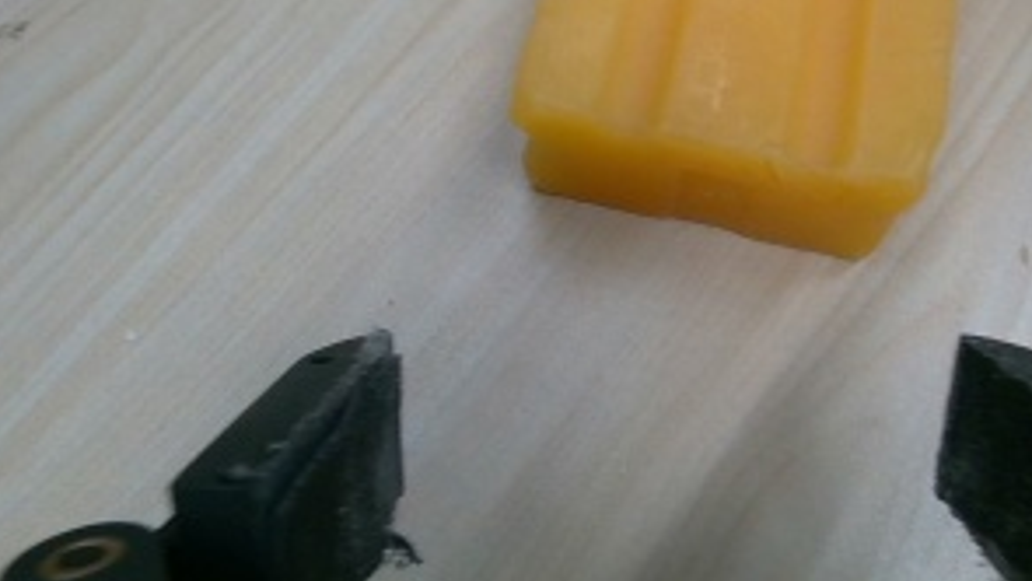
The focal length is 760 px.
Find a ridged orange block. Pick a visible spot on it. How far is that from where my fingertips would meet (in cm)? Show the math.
Where the fingertips would meet: pixel (670, 383), depth ≈ 11.4 cm
Ridged orange block: pixel (736, 71), depth ≈ 12.8 cm
Ahead = object depth - fingertip depth = 12.8 - 11.4 = 1.4 cm
Right of the fingertips ≈ 1.3 cm
Down from the fingertips ≈ -5.2 cm
Total distance = √(ahead² + right² + down²) = √(1.4² + 1.3² + (-5.2)²) = 5.5 cm
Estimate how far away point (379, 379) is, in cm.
8.8
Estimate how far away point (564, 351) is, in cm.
14.4
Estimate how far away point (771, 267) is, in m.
0.15
